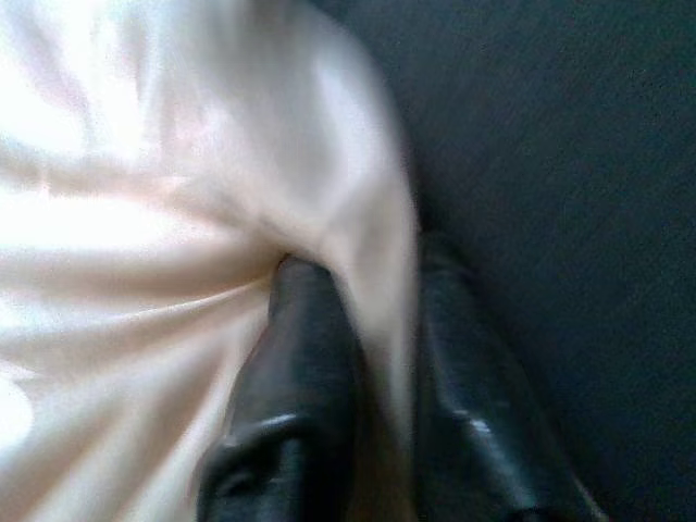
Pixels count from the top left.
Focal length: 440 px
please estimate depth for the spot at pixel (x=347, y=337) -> 5.8 cm
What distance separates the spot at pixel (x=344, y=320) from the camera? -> 6.0 cm
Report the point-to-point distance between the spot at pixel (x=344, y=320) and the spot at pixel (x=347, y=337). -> 0.3 cm
